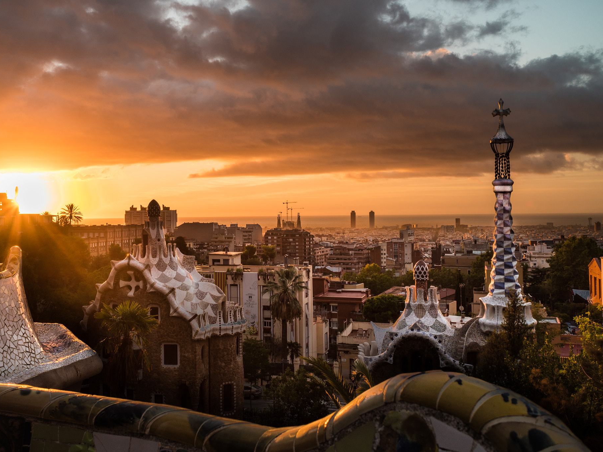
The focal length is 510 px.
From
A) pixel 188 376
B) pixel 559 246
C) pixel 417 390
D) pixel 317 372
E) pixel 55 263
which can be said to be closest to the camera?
pixel 417 390

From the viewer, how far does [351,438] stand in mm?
3724

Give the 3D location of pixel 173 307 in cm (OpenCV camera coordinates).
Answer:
(-516, 327, 2054)

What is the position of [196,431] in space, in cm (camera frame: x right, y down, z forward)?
(-89, 174, 434)

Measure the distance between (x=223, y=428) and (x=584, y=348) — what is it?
11.9 m

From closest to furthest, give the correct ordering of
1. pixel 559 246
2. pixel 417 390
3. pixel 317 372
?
pixel 417 390, pixel 317 372, pixel 559 246

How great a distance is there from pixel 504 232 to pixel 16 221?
3030 centimetres

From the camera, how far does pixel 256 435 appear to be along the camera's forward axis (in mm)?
4220

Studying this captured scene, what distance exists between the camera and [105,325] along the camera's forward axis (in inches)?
808

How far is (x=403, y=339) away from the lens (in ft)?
55.1

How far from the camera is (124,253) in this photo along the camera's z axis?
6353cm

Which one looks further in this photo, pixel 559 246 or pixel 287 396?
pixel 559 246

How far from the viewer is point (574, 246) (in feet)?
215

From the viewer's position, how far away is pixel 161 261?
21.7 metres

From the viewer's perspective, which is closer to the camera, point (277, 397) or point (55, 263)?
point (277, 397)

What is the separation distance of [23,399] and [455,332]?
14895 millimetres

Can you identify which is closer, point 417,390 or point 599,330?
point 417,390

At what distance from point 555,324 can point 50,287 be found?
3092 centimetres

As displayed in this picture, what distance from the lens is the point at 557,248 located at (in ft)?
227

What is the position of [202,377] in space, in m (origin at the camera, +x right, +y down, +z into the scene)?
(-4.08, 6.28, 21.15)

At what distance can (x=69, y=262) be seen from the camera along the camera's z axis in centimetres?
3142

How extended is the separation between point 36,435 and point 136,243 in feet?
65.6

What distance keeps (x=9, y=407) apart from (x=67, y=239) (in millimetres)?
31781
